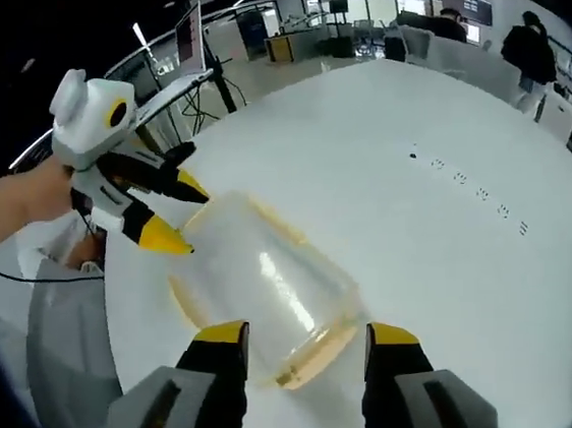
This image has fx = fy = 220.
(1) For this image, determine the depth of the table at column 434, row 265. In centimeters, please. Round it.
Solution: That's 18 cm.
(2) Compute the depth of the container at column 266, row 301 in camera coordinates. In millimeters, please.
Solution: Estimated at 214 mm.
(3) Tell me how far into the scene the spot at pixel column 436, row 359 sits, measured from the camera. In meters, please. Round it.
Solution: Close to 0.13 m.
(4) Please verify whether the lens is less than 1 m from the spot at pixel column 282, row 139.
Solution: yes
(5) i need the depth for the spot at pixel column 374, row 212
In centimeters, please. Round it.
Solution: It's roughly 24 cm from the lens.
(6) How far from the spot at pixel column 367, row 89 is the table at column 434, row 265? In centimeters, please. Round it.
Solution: My estimate is 50 cm.
